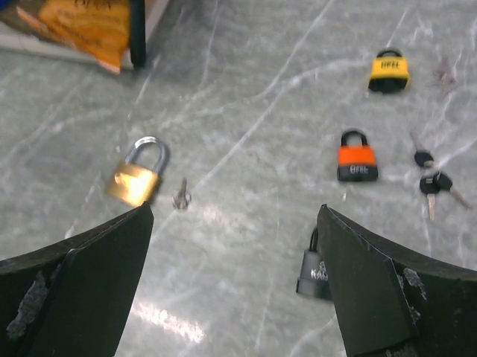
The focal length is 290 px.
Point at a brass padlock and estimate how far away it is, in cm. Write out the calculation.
Location: (133, 182)
Edge pixels: (123, 201), (157, 138)
Size in pixels = √((157 − 123)² + (201 − 138)²) = 72 px
Physical size ≈ 10.4 cm
Distance = focal length × physical size / size in pixels = 290 × 10.4 / 72 = 41.9 cm
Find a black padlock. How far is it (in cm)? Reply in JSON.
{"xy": [311, 284], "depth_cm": 31.2}
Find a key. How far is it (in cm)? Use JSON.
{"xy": [441, 178], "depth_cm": 34.8}
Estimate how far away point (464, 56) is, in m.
0.40
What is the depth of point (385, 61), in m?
0.39
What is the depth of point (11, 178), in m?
0.45
